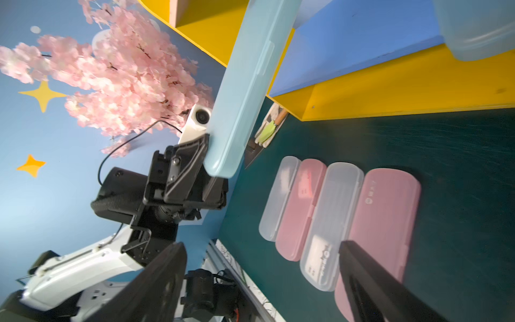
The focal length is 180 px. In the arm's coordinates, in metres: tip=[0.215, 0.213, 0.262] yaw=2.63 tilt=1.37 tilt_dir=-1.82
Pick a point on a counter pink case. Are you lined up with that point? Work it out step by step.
Counter pink case: pixel (381, 228)
Going straight down, the gripper lands at: (440, 305)
Offset right in the picture ≈ -0.018 m
Offset up in the picture ≈ 0.084 m
Picture right, in the arm's axes = (cos(yaw), sin(yaw)) = (cos(2.63), sin(2.63)) = (-0.872, 0.490)
Picture up, in the arm's axes = (-sin(yaw), cos(yaw)) = (-0.490, -0.872)
Move = offset right × picture right + offset up × picture up = -0.018 × (-0.872, 0.490) + 0.084 × (-0.490, -0.872) = (-0.025, -0.082) m
New position = tip + move = (0.215, 0.213) + (-0.025, -0.082) = (0.190, 0.131) m
Length of the move = √((-0.025)² + (-0.082)²) = 0.086 m
Lined up (within 0.02 m)? 0.086 ≥ 0.02, so no
